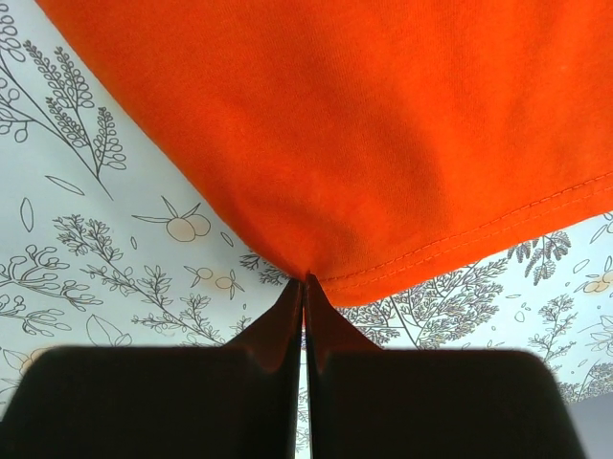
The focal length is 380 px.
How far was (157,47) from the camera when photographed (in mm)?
92

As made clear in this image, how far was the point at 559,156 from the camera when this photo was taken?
128 mm

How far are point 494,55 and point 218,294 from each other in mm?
126

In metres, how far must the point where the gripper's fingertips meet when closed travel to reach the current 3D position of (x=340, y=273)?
0.015

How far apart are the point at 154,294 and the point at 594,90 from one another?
16.7 centimetres

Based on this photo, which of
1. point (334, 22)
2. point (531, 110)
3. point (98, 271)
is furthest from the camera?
point (98, 271)

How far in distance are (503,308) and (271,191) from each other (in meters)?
0.136

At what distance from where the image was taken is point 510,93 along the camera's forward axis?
4.40 inches

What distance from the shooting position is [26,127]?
0.333 ft

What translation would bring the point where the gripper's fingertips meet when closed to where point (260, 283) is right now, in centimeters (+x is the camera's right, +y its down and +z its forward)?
(-1.8, 0.1, 0.4)

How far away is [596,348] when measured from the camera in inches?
8.92

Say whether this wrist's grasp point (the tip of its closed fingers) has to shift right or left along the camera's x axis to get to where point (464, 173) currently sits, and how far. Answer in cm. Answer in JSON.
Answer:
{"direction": "right", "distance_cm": 5.5}

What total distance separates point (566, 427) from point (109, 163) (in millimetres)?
120

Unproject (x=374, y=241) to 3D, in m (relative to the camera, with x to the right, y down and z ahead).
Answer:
(0.025, 0.003, 0.141)

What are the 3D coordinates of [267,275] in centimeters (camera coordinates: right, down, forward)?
(-1.6, 1.7, 15.0)

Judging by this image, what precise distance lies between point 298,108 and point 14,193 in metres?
0.090

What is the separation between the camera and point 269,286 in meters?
0.155

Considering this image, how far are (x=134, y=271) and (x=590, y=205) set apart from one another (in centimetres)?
17.2

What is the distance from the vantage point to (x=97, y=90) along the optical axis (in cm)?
9.8

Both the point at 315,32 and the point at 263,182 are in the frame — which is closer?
the point at 315,32

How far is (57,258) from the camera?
5.20 inches

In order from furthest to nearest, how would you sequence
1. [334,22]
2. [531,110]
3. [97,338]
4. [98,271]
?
[97,338], [98,271], [531,110], [334,22]

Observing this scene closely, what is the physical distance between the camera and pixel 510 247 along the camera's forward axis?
15.7 centimetres

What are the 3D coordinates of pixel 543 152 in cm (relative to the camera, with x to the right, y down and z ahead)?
(8.0, -2.8, 12.6)

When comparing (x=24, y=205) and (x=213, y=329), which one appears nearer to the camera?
(x=24, y=205)

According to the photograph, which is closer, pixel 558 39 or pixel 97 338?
pixel 558 39

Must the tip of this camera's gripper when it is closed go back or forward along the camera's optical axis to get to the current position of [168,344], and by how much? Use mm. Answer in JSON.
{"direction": "forward", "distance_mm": 22}
